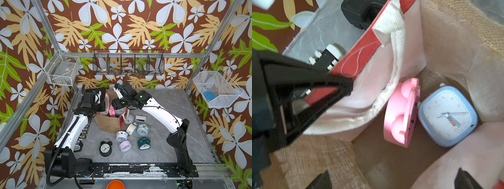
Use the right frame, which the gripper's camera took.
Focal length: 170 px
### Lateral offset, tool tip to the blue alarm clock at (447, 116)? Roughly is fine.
11 centimeters right

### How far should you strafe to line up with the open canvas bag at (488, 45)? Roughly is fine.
9 centimeters right

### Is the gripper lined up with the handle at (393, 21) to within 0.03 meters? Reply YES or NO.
NO

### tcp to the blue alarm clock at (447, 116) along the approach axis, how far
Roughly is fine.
approx. 20 centimeters

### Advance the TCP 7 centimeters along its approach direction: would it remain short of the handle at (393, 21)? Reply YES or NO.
YES

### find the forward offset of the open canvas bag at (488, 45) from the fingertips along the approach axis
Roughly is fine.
approx. 10 centimeters

